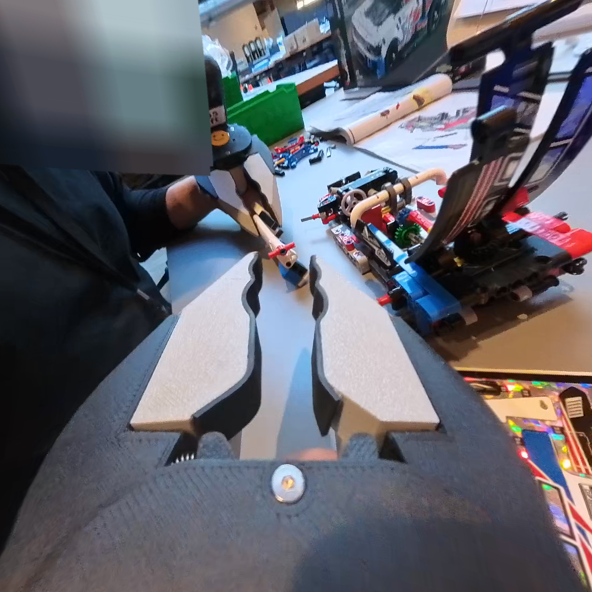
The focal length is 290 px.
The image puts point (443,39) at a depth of 532 millimeters.
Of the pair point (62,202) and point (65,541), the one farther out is point (62,202).
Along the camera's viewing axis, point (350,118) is 559 millimeters out.
